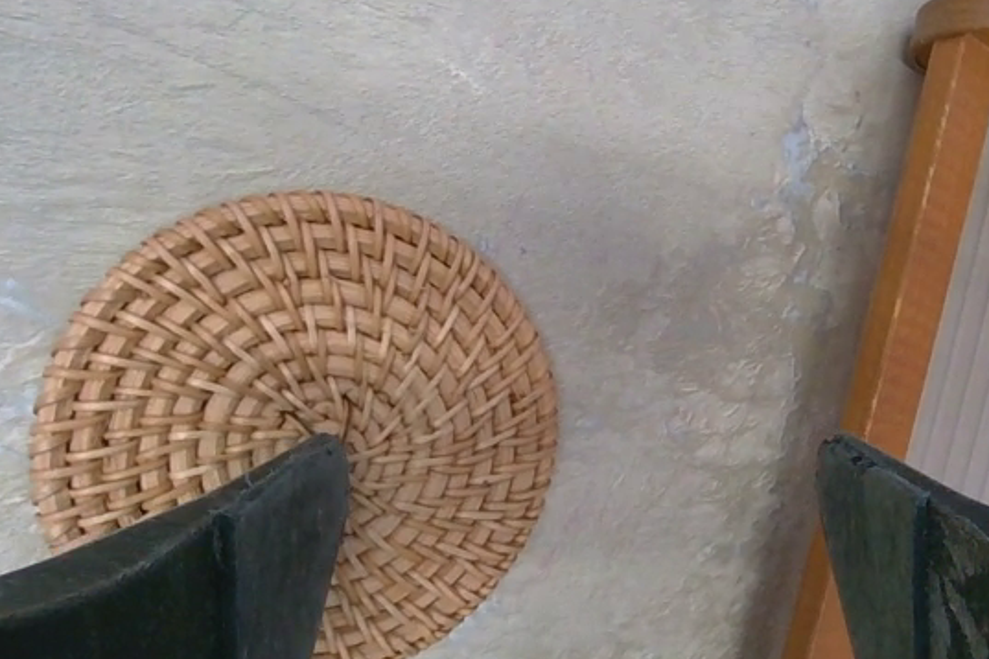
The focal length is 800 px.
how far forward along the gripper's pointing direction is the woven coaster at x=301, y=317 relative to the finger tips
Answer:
2.1 cm ahead.
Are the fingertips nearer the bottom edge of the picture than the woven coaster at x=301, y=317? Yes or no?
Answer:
Yes.
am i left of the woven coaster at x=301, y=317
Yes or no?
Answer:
No.
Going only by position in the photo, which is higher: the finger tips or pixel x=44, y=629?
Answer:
The finger tips are higher in the photo.
